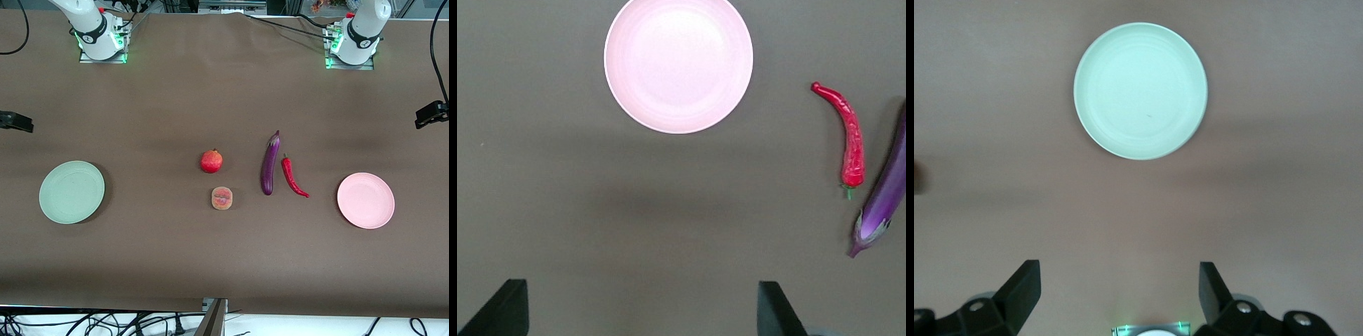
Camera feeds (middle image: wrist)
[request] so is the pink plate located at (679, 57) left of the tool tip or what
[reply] no
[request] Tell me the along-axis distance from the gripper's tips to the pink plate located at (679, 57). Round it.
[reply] approx. 38cm
